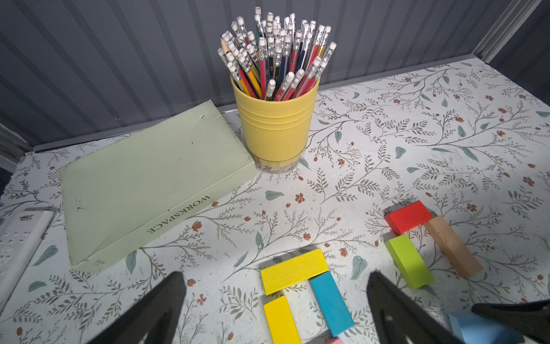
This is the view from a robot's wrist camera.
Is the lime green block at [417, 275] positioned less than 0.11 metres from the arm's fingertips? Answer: no
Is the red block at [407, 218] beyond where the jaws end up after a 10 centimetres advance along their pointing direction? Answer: yes
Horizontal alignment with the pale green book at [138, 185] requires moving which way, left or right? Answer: Left, as far as I can tell.
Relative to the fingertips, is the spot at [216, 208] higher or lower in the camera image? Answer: The spot at [216, 208] is higher in the camera image.
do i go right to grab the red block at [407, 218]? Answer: yes
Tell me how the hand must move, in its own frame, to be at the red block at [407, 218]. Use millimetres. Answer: Measured from the fingertips in gripper coordinates, the red block at [407, 218] lies 202 millimetres to the right, 103 millimetres down and 168 millimetres forward.
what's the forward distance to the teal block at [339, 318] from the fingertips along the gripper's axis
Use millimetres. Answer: 70 millimetres forward.
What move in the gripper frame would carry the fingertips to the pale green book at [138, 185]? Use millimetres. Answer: Move the gripper 212 millimetres to the left, 66 millimetres down and 196 millimetres forward.
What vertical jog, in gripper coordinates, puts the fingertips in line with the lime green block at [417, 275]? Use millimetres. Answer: It's 141 millimetres down in the gripper's frame.
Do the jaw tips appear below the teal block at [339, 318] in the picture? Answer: No.
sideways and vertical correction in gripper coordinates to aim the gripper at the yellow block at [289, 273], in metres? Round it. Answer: To line the gripper up with the yellow block at [289, 273] in its own frame, it should move 0.02 metres to the right and 0.14 metres down.
